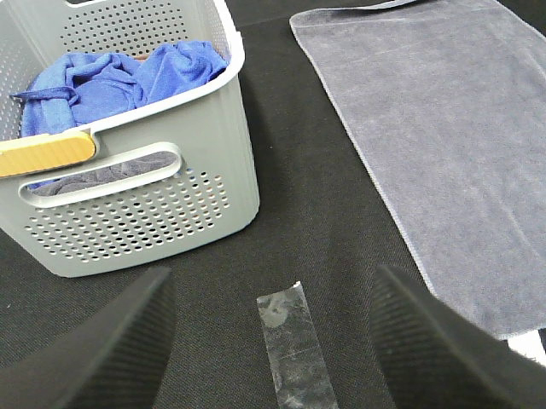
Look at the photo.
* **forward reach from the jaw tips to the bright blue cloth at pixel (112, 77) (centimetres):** 41
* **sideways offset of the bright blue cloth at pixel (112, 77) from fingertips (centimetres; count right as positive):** -18
